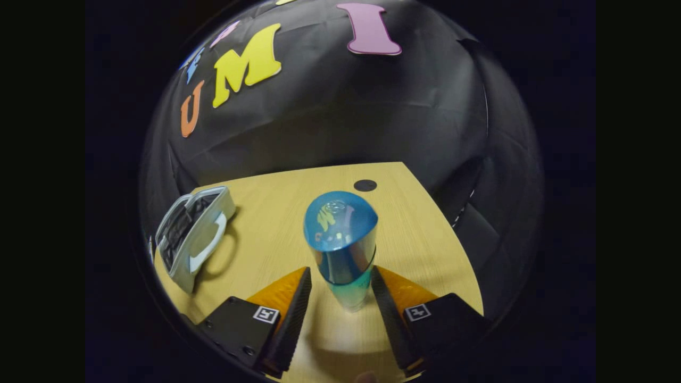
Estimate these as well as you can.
- Seen from the camera, which is farther off, the spot at (472, 277) or the spot at (435, 110)? Answer in JSON.
- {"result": "spot at (435, 110)"}
- depth check: the spot at (389, 203) beyond the spot at (436, 124)? Answer in JSON.
- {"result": false}
- From this vantage point, how far off is the spot at (445, 90) (cm)? Answer in JSON.
- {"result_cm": 37.5}
- Compute the depth of the spot at (274, 254) in camera coordinates. Give it in cm. Answer in JSON.
- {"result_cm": 27.3}
- Find the distance between the spot at (288, 80) and the camera. Give it in cm. Answer in JSON.
- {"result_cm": 39.2}
- distance the spot at (445, 90) and the spot at (435, 110)
Give it in cm. Answer in JSON.
- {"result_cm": 10.3}
